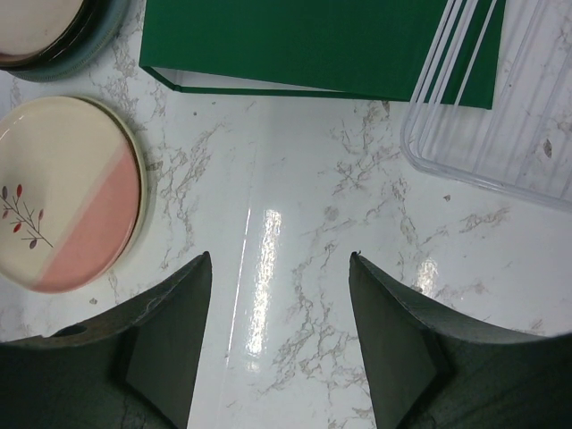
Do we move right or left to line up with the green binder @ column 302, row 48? right
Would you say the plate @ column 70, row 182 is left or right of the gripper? left
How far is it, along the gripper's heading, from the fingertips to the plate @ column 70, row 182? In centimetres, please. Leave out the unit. 19.9
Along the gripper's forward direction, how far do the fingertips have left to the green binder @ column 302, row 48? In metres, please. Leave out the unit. 0.198
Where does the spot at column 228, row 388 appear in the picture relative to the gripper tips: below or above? below
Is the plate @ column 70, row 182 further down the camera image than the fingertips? no
